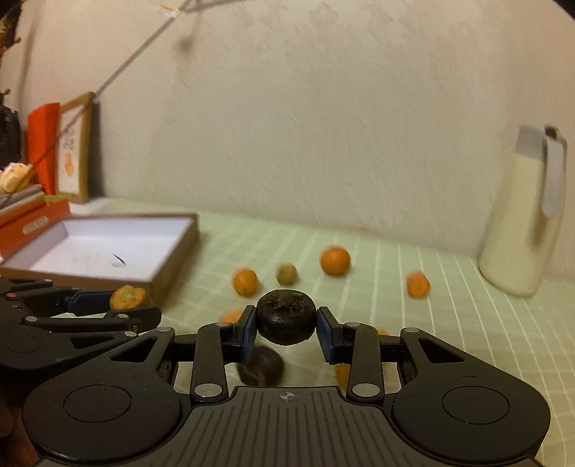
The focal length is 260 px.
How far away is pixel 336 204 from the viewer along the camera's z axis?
512mm

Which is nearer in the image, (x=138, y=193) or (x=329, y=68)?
(x=329, y=68)

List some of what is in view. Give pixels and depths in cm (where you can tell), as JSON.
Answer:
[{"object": "red box", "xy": [32, 223]}, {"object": "dark round fruit", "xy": [286, 316], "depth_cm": 13.1}]

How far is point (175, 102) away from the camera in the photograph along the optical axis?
1.704 ft

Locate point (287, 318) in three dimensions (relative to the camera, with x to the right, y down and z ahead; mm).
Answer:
(0, 35, 130)

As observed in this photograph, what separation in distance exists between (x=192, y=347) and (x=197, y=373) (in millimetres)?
24

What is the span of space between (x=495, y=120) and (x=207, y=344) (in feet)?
1.788

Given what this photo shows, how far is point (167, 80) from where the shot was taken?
1.639 feet

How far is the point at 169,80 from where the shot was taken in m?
0.498

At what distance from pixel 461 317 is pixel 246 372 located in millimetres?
271

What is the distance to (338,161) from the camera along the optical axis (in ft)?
1.563

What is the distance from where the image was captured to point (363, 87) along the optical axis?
403 mm

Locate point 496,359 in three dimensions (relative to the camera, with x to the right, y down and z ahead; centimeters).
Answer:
(23.6, 12.6, 21.7)

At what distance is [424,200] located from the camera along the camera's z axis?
0.452 m

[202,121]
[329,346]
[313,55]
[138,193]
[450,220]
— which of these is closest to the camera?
[329,346]

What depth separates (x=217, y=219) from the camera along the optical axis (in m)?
0.532

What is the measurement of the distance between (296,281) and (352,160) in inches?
10.07

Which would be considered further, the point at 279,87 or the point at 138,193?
the point at 138,193
